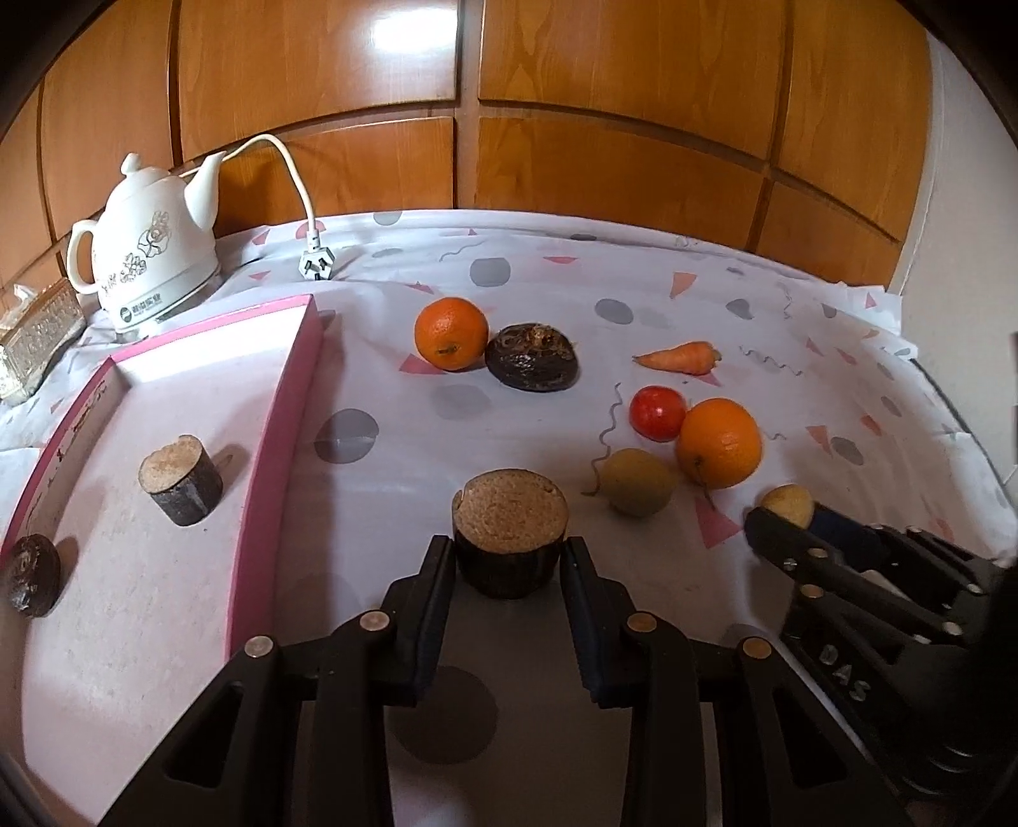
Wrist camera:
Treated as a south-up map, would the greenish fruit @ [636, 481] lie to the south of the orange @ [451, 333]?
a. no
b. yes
a
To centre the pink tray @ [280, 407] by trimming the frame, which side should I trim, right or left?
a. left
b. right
b
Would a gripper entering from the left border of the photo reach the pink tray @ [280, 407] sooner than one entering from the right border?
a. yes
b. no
a
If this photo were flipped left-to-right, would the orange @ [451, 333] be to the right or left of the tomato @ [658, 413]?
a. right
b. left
a
